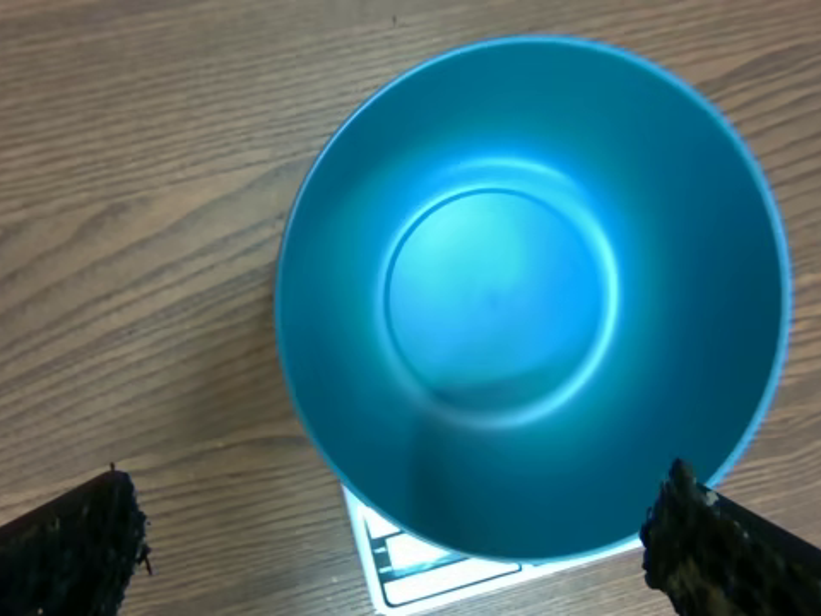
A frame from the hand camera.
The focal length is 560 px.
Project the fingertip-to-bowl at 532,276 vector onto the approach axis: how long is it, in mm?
152
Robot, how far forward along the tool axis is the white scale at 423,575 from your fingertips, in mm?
111
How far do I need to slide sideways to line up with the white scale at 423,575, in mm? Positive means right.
8
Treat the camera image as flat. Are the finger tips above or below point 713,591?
Above
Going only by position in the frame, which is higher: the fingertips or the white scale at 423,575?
The fingertips
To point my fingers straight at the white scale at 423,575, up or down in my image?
down
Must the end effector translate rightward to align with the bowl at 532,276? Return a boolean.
True
